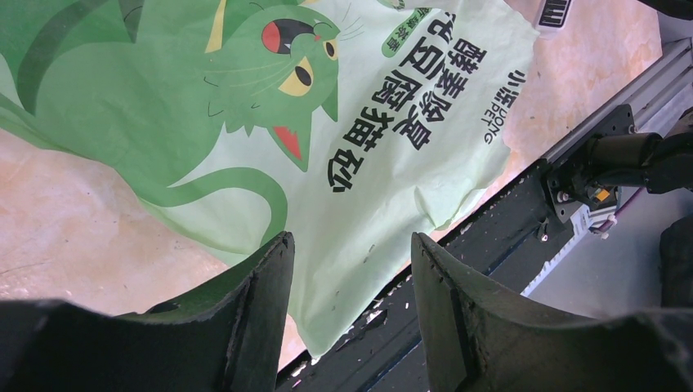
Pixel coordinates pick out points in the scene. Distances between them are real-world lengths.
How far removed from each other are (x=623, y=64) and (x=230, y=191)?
21.35 inches

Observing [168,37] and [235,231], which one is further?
[235,231]

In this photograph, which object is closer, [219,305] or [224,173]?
[219,305]

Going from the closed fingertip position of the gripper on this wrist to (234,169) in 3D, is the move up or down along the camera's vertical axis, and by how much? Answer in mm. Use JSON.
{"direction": "up", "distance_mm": 35}

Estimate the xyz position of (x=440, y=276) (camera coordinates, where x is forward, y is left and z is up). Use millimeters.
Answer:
(100, -25, -23)

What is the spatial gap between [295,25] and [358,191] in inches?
4.21

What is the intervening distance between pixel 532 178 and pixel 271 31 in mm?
325

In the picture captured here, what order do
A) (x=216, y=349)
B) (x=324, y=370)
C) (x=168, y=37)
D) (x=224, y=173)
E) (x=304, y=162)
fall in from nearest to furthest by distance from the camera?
1. (x=216, y=349)
2. (x=168, y=37)
3. (x=224, y=173)
4. (x=304, y=162)
5. (x=324, y=370)

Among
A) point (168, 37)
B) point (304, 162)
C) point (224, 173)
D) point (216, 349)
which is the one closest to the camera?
point (216, 349)

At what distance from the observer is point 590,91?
1.448 ft

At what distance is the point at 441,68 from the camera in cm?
23.4

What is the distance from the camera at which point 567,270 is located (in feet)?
1.460

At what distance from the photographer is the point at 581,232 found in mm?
452

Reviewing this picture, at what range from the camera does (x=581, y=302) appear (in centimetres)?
46.9

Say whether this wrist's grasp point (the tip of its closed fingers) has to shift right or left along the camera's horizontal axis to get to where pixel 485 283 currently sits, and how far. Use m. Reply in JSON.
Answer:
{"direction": "right", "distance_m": 0.034}

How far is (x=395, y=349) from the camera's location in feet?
1.071

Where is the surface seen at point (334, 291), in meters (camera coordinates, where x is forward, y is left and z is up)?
(0.190, 0.010, -0.052)

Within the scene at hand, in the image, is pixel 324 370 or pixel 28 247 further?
pixel 324 370

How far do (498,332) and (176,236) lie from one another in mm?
221

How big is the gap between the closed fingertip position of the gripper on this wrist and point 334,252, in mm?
50

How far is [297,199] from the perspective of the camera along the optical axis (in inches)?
9.15

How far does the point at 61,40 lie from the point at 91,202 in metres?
0.093

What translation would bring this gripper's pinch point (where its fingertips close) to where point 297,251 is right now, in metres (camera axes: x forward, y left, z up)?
(0.062, 0.033, -0.014)

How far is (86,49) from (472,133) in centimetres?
20.5

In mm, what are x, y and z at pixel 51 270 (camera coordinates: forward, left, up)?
(201, 174, -43)

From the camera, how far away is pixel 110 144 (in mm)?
166

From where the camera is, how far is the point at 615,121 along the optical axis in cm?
45.4
